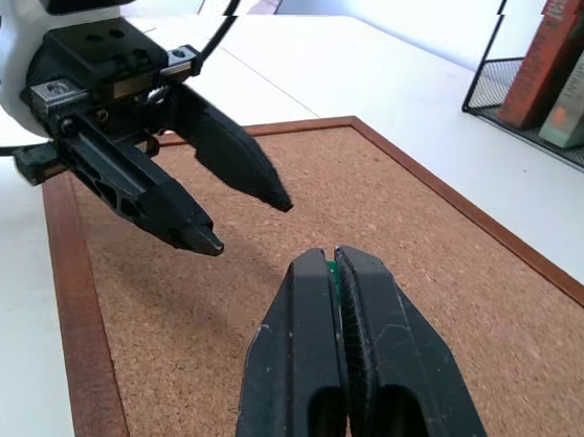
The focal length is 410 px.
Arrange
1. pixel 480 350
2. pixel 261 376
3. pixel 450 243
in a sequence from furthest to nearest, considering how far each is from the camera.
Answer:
pixel 450 243 > pixel 480 350 > pixel 261 376

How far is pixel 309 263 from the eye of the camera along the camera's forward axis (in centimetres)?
8.5

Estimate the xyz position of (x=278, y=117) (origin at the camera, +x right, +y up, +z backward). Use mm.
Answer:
(-13, 102, -419)

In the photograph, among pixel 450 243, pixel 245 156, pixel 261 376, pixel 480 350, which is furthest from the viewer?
pixel 450 243

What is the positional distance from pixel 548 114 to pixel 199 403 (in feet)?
1.54

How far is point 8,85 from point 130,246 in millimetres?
100

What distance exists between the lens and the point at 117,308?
19.4 centimetres

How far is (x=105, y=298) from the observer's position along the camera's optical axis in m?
0.20

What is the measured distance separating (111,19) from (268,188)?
0.316 ft

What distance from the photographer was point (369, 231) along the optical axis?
10.75 inches

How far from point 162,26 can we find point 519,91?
49.6 cm

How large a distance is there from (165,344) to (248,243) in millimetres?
81

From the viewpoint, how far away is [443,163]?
0.39 meters

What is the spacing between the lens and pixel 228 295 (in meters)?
0.21

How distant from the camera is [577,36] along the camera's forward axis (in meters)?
0.43

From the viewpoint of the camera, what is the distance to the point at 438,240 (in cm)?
27.6

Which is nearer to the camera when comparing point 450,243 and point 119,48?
point 119,48

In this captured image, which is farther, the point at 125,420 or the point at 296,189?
the point at 296,189

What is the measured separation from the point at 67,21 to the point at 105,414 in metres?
0.15

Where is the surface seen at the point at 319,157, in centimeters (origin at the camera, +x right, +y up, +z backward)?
(2.3, 5.1, -34.4)

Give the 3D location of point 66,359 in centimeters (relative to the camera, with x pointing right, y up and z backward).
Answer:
(-9.5, -5.9, -17.0)

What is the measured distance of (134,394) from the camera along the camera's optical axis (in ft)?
0.53

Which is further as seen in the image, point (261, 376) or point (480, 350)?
point (480, 350)
